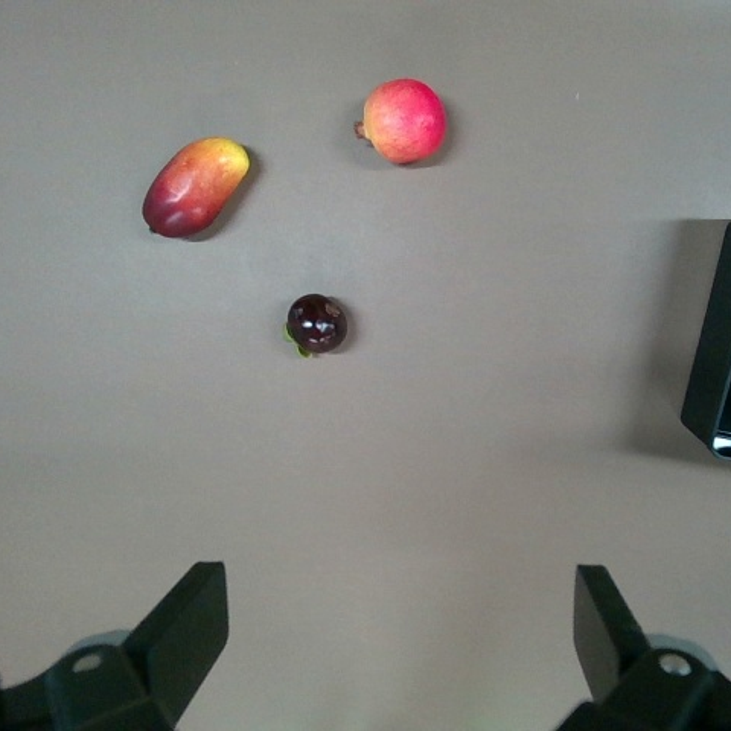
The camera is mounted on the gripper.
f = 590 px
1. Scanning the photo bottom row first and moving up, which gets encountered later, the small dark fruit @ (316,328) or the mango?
the mango
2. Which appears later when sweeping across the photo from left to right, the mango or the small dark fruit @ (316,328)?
the small dark fruit
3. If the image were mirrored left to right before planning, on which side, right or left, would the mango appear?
right
